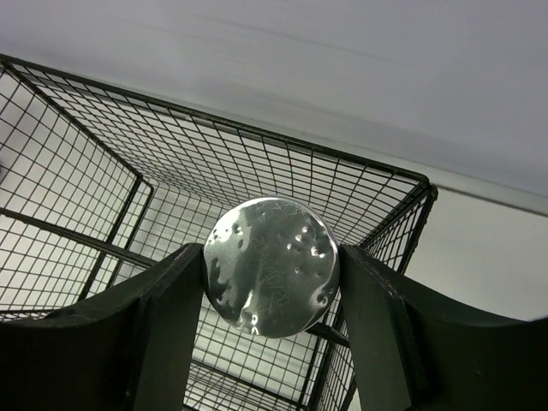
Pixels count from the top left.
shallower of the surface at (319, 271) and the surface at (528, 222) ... The surface at (319, 271)
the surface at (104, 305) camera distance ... 79mm
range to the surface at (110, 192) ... 420mm
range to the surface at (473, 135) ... 330mm
